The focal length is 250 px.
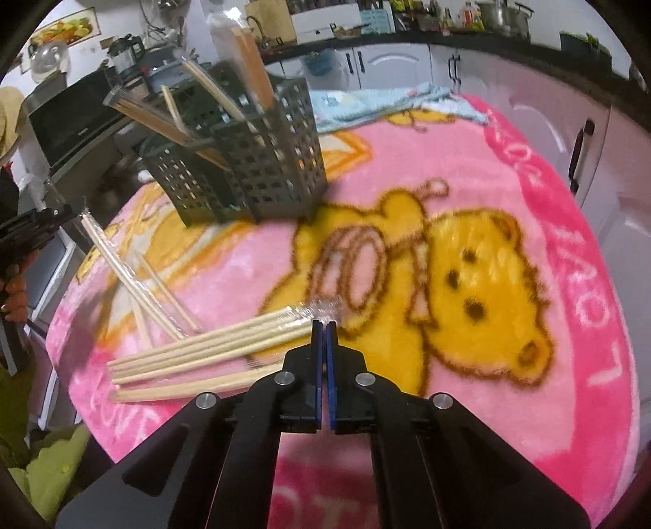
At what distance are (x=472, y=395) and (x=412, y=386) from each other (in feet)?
0.118

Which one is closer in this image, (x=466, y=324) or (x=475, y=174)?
(x=466, y=324)

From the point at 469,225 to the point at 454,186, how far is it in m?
0.055

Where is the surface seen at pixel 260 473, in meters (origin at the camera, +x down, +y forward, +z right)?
(0.048, 0.041, -0.014)

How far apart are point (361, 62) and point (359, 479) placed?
1503 millimetres

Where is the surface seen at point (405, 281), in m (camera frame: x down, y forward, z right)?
(0.010, 0.163, 0.055)

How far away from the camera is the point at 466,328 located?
131mm

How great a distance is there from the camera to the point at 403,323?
0.145 metres

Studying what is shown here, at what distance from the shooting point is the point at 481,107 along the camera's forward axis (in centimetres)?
35.6

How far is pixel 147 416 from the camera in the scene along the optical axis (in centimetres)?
13.1

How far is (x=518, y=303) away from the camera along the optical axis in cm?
12.9

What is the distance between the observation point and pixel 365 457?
0.101 metres

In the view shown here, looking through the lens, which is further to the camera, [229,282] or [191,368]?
[229,282]

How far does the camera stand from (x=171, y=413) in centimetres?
13.2

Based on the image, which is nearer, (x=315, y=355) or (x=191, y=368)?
(x=315, y=355)

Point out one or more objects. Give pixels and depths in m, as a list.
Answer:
- dark green perforated utensil holder [252, 171]: 0.193 m

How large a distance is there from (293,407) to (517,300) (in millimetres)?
156

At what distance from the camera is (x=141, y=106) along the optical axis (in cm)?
13.3
